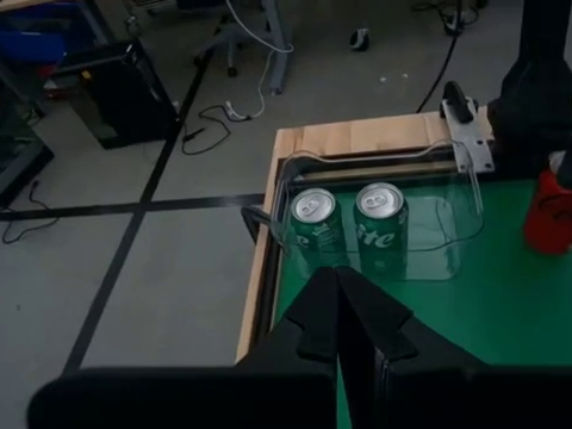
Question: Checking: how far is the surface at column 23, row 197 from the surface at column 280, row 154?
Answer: 226 cm or so.

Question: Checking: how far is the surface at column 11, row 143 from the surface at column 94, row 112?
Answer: 56 cm or so.

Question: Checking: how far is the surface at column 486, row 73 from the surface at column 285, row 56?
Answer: 122 cm or so.

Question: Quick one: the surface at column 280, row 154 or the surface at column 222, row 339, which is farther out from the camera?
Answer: That would be the surface at column 222, row 339.

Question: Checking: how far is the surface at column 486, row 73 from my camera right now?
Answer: Approximately 209 cm.

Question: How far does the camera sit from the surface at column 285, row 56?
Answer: 254 cm.

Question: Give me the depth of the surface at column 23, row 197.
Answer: About 236 cm.

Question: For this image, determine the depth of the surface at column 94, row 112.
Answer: Estimated at 229 cm.

